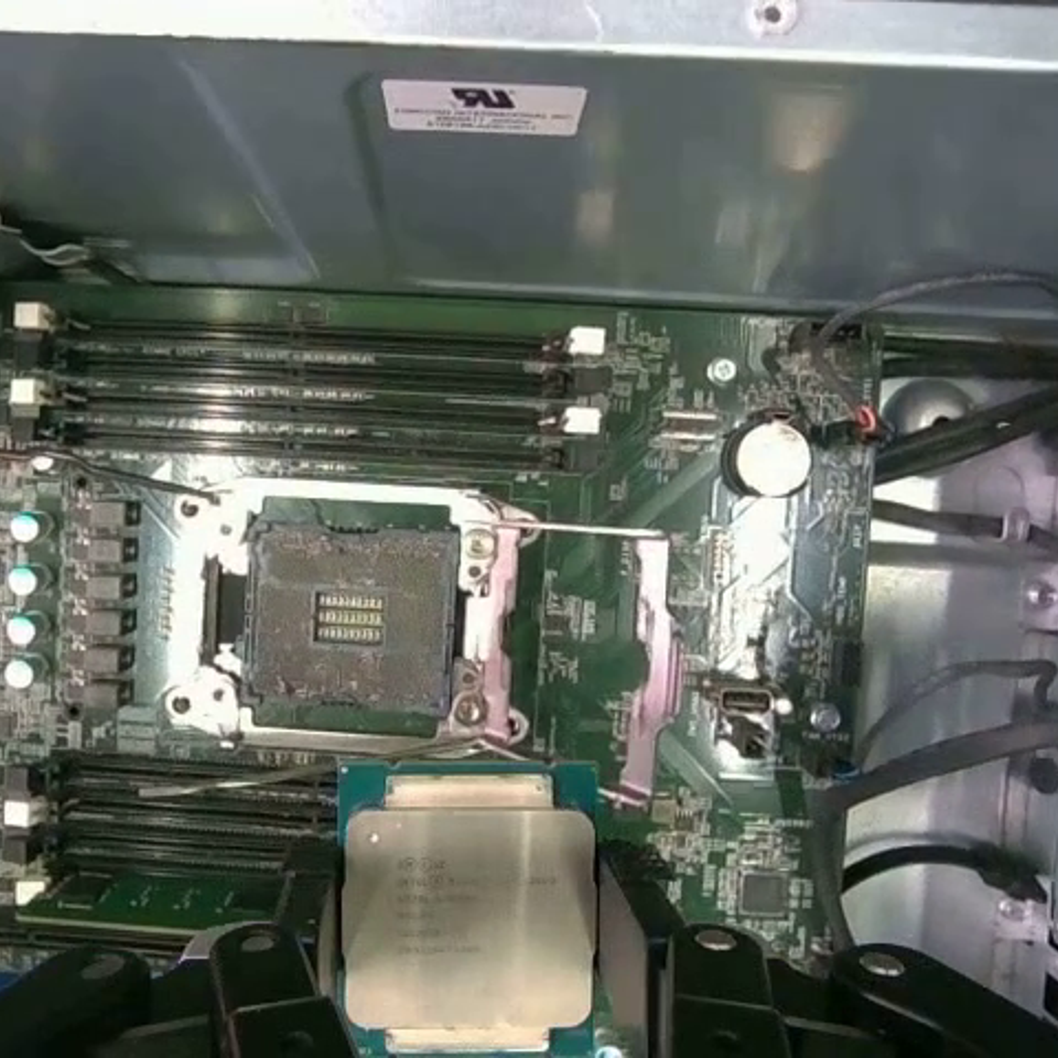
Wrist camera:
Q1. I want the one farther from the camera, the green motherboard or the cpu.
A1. The green motherboard lies farther out.

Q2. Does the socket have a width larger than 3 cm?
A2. yes

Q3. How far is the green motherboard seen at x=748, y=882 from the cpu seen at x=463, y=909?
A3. approx 14.1 cm

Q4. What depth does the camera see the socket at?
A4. The camera is 24.7 cm from the socket.

